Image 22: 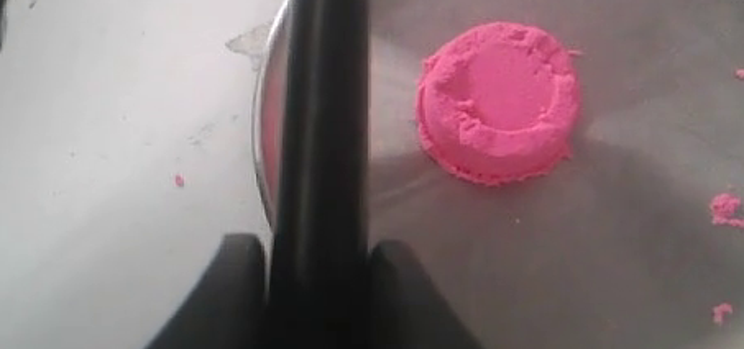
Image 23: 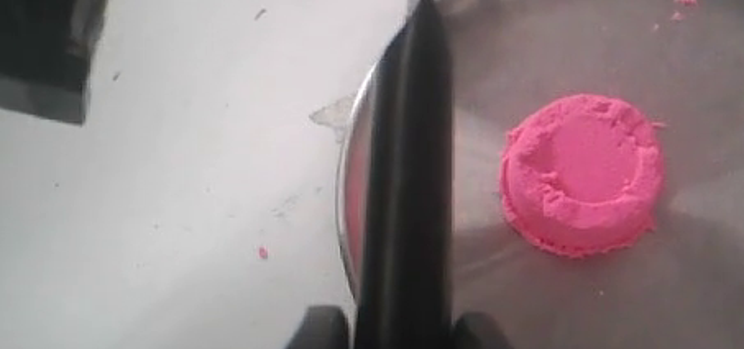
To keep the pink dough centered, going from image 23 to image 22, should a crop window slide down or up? up
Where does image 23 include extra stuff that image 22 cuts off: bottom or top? top
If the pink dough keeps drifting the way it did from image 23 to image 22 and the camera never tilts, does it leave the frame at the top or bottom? top
